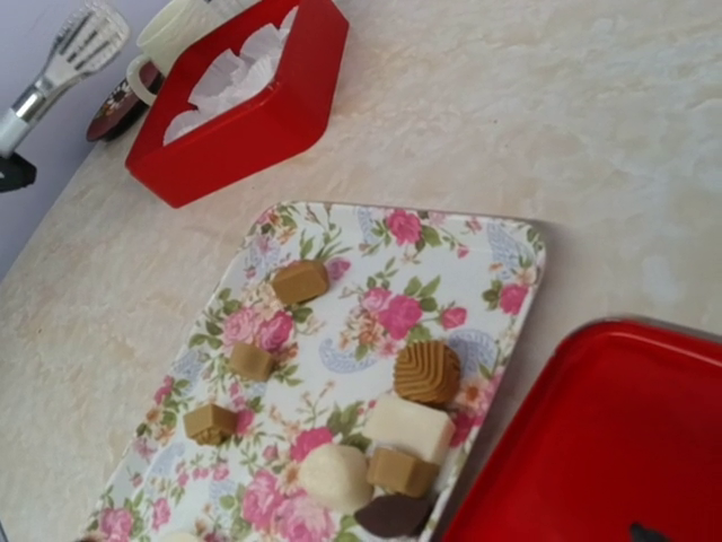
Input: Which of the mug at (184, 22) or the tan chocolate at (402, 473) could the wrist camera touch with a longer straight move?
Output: the mug
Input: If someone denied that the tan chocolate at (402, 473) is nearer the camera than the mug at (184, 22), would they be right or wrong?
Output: wrong
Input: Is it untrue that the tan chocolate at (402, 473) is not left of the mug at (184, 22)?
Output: no
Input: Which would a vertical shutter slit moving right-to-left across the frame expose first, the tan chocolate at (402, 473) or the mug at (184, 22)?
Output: the tan chocolate
